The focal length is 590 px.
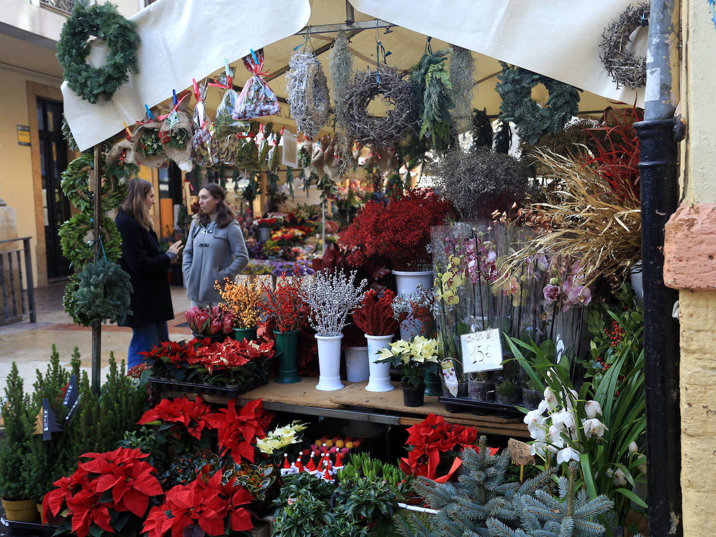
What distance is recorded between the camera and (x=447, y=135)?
9.52 ft

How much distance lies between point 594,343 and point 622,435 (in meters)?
0.47

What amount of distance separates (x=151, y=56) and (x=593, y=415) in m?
2.52

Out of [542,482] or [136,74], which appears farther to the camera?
[136,74]

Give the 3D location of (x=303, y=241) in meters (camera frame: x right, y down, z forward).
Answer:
(-0.84, -0.43, 9.25)

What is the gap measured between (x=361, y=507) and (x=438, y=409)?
591mm

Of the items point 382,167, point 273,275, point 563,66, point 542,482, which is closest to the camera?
point 542,482

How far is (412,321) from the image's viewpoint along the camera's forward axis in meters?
2.90

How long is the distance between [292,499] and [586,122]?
235 cm

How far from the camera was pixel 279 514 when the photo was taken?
2.38m

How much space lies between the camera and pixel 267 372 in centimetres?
309

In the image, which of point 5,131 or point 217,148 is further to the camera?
point 5,131

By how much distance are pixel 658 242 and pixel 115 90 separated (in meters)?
2.52

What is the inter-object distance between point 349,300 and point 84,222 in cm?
157

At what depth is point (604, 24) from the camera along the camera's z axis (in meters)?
2.16

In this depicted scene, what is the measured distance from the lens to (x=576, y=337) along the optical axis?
2.48m

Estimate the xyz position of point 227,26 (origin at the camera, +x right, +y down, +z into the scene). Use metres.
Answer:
(-0.59, -1.10, 2.71)

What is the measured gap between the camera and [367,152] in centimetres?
402

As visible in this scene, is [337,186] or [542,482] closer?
[542,482]

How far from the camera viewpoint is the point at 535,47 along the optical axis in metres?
2.26

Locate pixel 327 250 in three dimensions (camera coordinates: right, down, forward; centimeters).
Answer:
(-17, -10, 329)

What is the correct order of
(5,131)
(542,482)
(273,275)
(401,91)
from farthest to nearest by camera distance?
(5,131) > (273,275) > (401,91) > (542,482)

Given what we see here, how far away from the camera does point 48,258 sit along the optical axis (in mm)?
11212
